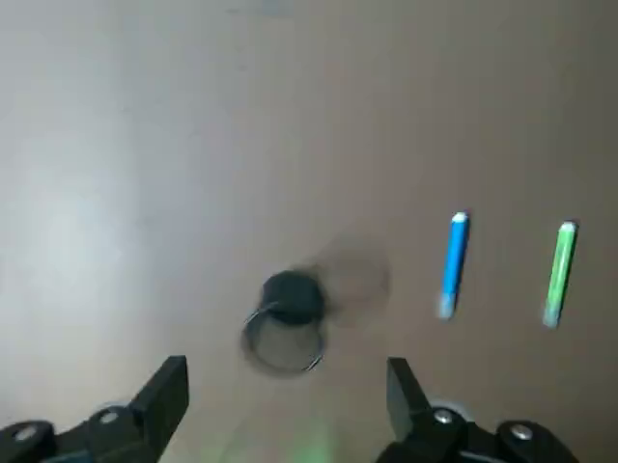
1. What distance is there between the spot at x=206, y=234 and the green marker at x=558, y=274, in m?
0.415 metres
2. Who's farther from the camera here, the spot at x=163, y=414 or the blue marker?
the blue marker
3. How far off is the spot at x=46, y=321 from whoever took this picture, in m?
0.489 metres
